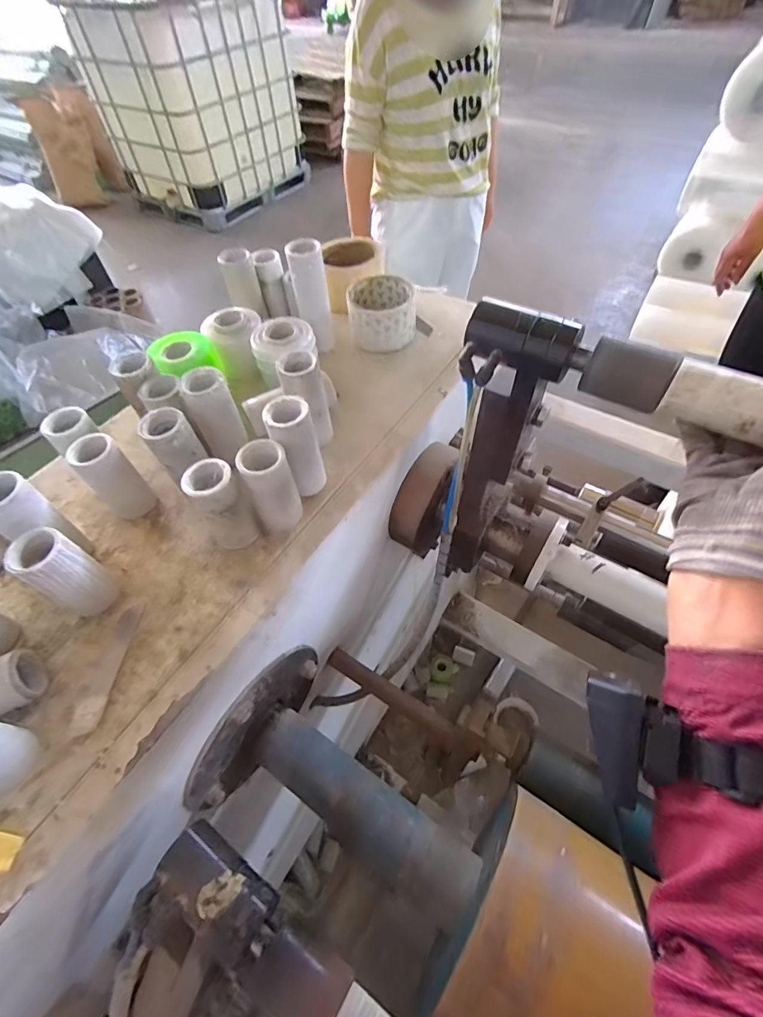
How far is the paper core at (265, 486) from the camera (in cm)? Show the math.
Opposite edges: (249, 442), (290, 532)
Actual size ≈ 8.9 cm
Size in the image = sqrt((290 - 249)^2 + (532 - 442)^2) = 99 px
Focal length ≈ 440 px
Distance = focal length * actual size / size in the image = 440 * 8.9 / 99 = 39.6 cm
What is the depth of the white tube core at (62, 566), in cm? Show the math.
Opposite edges: (16, 539), (109, 608)
Actual size ≈ 9.4 cm
Size in the image = sqrt((109 - 16)^2 + (608 - 539)^2) = 116 px
Distance = focal length * actual size / size in the image = 440 * 9.4 / 116 = 35.7 cm
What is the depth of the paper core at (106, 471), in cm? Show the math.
Opposite edges: (79, 438), (144, 516)
Actual size ≈ 9.7 cm
Size in the image = sqrt((144 - 79)^2 + (516 - 438)^2) = 102 px
Distance = focal length * actual size / size in the image = 440 * 9.7 / 102 = 41.8 cm
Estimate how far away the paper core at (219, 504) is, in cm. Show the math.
Opposite edges: (195, 463), (250, 545)
Actual size ≈ 8.7 cm
Size in the image = sqrt((250 - 195)^2 + (545 - 463)^2) = 99 px
Distance = focal length * actual size / size in the image = 440 * 8.7 / 99 = 38.7 cm
